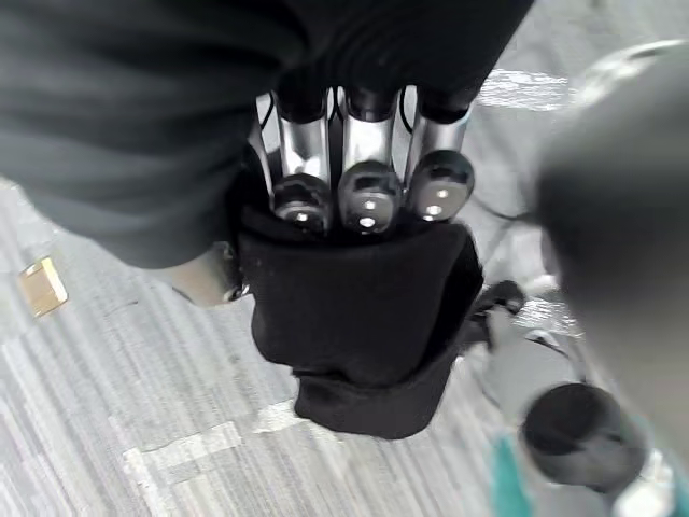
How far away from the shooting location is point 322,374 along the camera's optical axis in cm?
11.5

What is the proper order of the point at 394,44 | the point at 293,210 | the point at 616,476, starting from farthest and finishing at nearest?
the point at 616,476, the point at 293,210, the point at 394,44

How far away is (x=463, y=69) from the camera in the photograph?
0.070 meters

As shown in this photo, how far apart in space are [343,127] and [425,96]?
0.94 inches

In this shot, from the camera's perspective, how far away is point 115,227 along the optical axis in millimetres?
71

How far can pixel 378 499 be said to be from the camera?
2.421 ft

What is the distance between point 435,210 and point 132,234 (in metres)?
0.078

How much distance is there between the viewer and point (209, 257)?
8.9 cm

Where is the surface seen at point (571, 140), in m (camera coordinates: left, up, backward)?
(-0.099, 0.055, -0.136)

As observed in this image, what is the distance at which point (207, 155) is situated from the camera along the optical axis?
0.208 ft

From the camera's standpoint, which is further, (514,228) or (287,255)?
(514,228)

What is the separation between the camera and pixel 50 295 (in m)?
0.787

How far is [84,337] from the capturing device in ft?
2.618

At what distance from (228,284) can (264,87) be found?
0.058 m

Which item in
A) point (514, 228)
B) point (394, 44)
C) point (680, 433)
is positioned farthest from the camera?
point (514, 228)

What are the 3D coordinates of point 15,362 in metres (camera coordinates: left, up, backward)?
(0.828, -0.236, -0.827)

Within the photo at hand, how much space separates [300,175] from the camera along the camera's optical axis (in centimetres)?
9.3

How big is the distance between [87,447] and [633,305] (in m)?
1.109

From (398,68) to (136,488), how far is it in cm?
107.3

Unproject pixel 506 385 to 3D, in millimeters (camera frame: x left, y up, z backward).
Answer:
(-203, -136, -386)

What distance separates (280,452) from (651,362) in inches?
30.58

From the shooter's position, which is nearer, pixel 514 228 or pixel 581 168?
pixel 581 168

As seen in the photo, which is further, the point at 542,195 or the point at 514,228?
the point at 514,228
